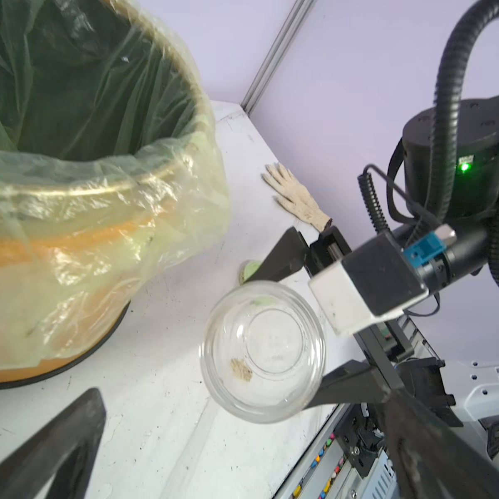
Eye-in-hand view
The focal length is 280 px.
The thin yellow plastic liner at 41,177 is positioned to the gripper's left.
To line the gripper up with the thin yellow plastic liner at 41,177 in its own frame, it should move 8.5cm to the left and 6.0cm up.
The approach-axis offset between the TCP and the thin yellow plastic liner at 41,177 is 5.1cm.
